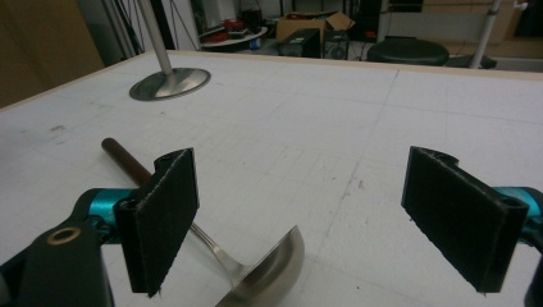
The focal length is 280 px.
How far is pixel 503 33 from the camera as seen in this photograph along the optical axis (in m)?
2.000

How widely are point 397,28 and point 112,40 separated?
199.7 cm

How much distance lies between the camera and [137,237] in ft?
0.208

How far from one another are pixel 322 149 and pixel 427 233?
0.212 meters

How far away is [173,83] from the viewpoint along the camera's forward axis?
0.488 metres

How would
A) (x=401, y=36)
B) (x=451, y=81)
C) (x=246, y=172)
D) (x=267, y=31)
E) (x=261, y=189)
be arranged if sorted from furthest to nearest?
1. (x=267, y=31)
2. (x=401, y=36)
3. (x=451, y=81)
4. (x=246, y=172)
5. (x=261, y=189)

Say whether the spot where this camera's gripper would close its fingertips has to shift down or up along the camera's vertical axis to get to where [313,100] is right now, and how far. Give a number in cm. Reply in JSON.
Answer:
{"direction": "up", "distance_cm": 8.2}

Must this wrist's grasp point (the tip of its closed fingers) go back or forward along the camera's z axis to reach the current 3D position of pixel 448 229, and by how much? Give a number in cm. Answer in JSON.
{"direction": "back", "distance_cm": 3.3}

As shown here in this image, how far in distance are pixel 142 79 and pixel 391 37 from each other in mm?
1867

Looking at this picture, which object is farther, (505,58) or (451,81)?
(505,58)

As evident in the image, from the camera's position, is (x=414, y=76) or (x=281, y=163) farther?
(x=414, y=76)

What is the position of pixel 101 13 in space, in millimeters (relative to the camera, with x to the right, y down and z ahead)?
(-1167, -964, 1903)

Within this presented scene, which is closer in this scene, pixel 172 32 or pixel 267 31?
pixel 172 32

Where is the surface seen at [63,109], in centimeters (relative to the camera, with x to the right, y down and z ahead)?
(-35.5, -7.5, 47.2)

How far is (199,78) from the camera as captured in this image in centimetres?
50.4

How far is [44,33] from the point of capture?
1505mm

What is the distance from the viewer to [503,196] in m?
0.067

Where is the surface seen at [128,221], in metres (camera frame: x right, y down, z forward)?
(-0.032, 0.016, 0.063)

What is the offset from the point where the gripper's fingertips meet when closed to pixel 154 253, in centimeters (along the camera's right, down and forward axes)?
(-3.8, 1.9, -4.3)

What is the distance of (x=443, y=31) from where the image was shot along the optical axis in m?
1.711

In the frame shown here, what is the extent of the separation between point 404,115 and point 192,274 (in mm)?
291

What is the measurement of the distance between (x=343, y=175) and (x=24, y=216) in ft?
0.997

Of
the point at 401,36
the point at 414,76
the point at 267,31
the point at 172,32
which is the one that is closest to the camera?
the point at 414,76

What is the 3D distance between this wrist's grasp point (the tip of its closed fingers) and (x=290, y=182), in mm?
152

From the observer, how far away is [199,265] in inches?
7.88

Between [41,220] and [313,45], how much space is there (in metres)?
1.928

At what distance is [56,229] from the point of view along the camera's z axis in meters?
0.059
